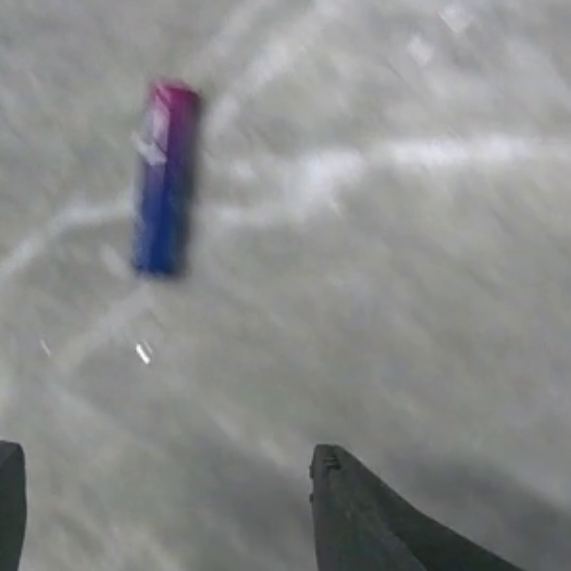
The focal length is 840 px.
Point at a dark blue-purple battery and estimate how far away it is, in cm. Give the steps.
Pixel: (172, 99)
Endpoints: (153, 273), (174, 82)
Apparent size = √((174 − 153)² + (273 − 82)²) = 192 px
True size ≈ 4.3 cm
Distance = focal length × true size / apparent size = 840 × 4.3 / 192 = 18.8 cm
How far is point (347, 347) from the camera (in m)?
0.179
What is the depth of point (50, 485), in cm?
21.9
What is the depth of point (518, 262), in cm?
16.1
